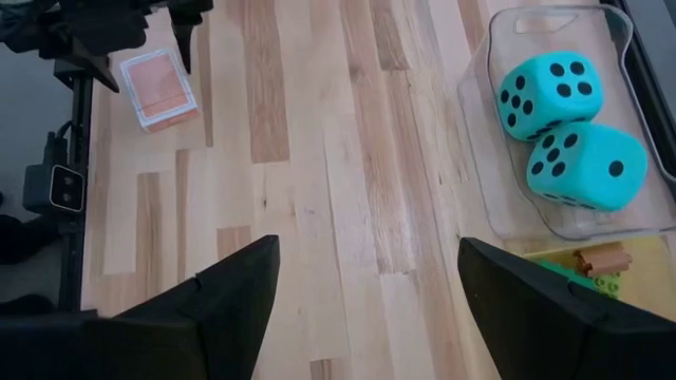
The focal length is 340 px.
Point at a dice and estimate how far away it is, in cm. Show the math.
Location: (550, 93)
Endpoints: (534, 57), (559, 124)
Apparent size = √((559 − 534)² + (124 − 57)²) = 72 px
True size ≈ 8.1 cm
Depth = focal length × true size ÷ apparent size = 340 × 8.1 ÷ 72 = 38.2 cm
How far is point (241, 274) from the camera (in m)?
0.076
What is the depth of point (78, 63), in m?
0.345
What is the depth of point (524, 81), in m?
0.397
